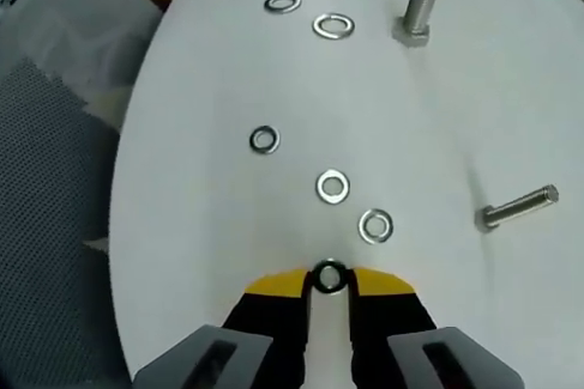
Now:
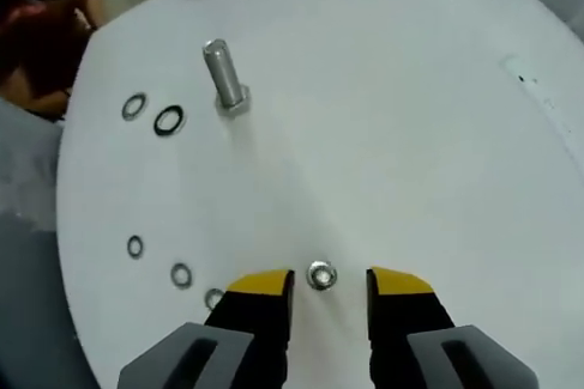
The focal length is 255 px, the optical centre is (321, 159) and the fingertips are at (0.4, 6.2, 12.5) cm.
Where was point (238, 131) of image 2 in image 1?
[413, 59]
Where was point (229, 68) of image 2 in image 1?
out of view
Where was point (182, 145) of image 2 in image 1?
[343, 55]
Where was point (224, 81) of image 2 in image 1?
[421, 9]
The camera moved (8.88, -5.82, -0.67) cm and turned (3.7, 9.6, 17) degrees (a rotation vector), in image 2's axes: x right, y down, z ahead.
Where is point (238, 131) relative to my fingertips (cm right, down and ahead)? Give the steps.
Match in image 1: (413, 59)
Lens distortion: too large to triangulate
Depth ~ 20.4 cm
Right of the camera ~ -7.0 cm
Down from the camera ~ -2.4 cm
Offset = (right, down, depth) - fingertips = (-7.0, -2.4, 20.4) - (0.4, 6.2, 12.5) = (-7.4, -8.6, 7.9) cm
Would the fingertips close on that exact spot? no
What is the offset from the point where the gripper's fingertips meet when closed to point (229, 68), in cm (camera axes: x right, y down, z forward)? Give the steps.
Match in image 1: out of view, so can't triangulate
Depth ~ 17.4 cm
Right of the camera ~ -6.9 cm
Down from the camera ~ -6.8 cm
Offset = (right, down, depth) - fingertips = (-6.9, -6.8, 17.4) - (0.4, 6.2, 12.5) = (-7.3, -13.0, 4.9) cm
Would the fingertips close on that exact spot? no
